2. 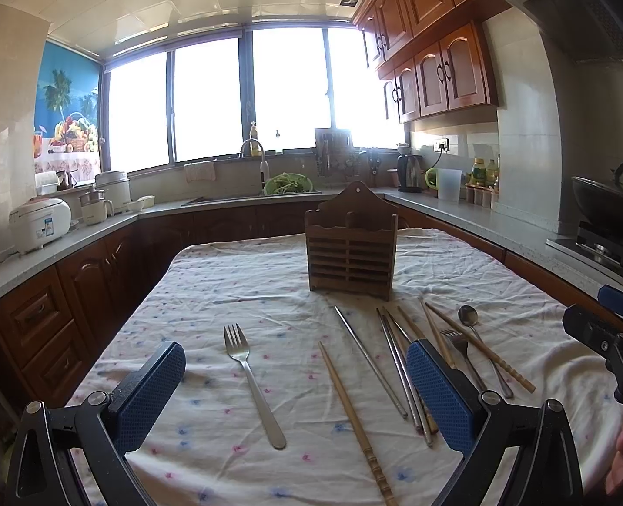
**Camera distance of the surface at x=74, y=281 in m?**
0.749 m

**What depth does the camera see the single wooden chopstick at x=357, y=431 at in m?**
0.197 m

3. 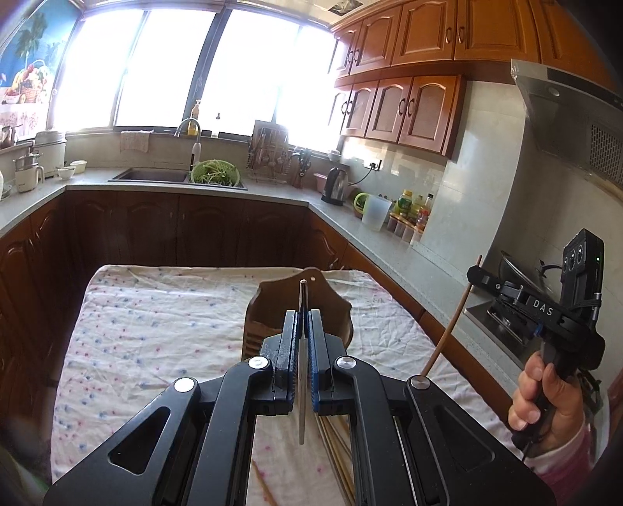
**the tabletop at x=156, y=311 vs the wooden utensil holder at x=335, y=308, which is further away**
the tabletop

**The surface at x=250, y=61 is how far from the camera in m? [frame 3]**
1.412 m

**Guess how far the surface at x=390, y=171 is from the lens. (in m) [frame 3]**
1.487 m

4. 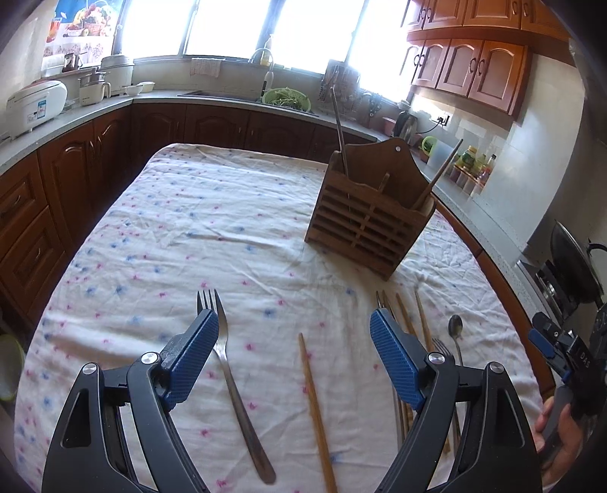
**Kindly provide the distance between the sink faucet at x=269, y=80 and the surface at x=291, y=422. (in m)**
1.683 m

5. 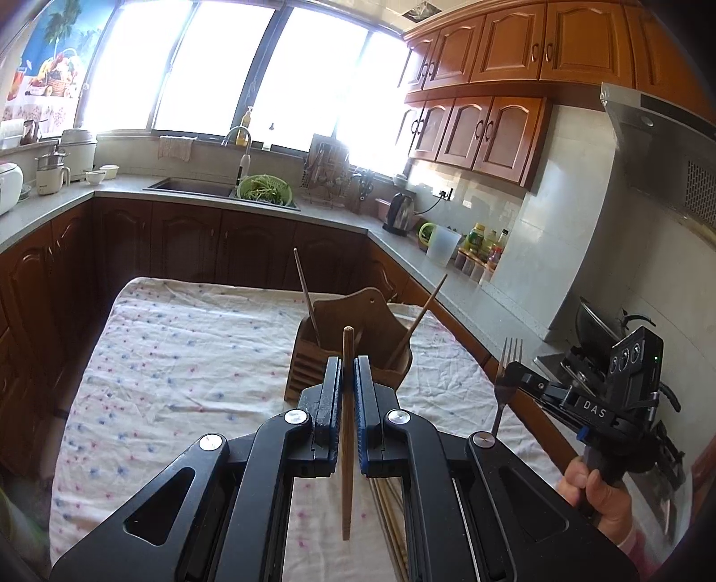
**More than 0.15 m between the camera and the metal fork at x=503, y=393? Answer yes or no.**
yes

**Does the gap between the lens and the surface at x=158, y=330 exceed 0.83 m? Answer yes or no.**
no

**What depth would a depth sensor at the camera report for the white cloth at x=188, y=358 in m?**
0.382 m

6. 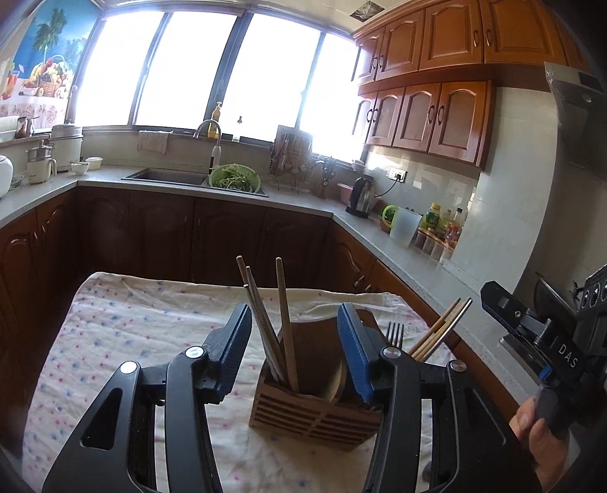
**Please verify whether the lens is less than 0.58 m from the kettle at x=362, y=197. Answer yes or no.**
no

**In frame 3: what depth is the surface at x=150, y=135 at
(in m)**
1.277 m

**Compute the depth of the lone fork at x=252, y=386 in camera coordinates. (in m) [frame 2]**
0.252 m

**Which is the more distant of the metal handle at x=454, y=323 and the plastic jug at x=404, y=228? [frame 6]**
the plastic jug

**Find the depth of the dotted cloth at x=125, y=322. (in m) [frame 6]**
0.312 m

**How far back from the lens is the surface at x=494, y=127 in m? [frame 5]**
0.933 m

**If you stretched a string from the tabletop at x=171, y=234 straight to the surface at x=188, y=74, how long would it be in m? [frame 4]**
1.681 m

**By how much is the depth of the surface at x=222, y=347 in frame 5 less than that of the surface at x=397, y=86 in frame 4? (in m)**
1.082 m

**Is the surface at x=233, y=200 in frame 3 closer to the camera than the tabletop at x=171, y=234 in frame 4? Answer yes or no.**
no

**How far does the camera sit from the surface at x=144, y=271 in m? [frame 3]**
0.485 m

